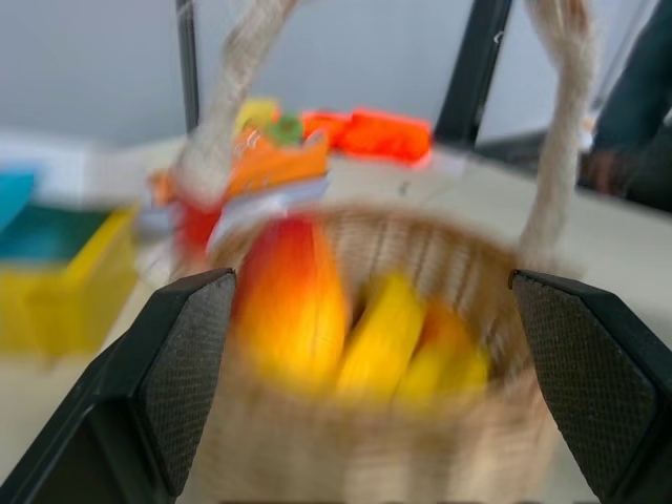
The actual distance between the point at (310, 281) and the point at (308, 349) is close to 3.1 cm.
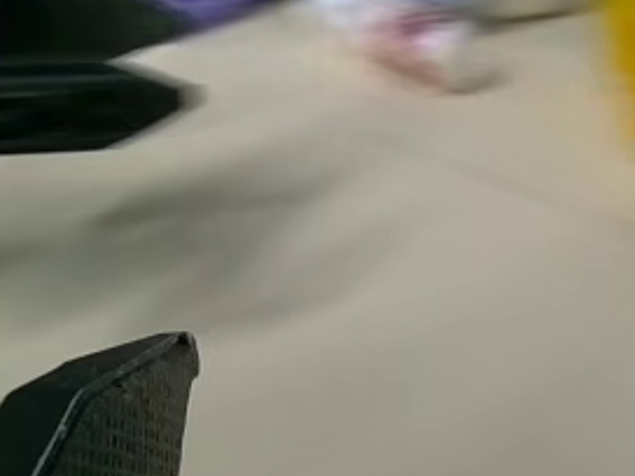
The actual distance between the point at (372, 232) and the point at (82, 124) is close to 12.1 cm.
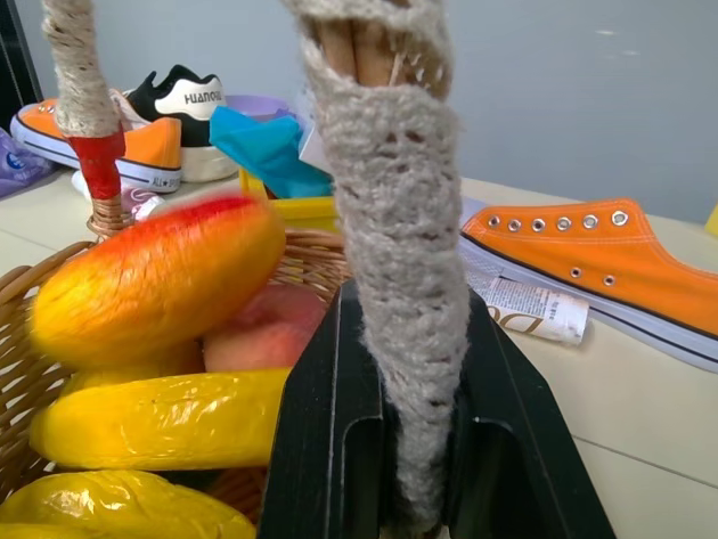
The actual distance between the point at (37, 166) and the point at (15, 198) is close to 5.4 cm.
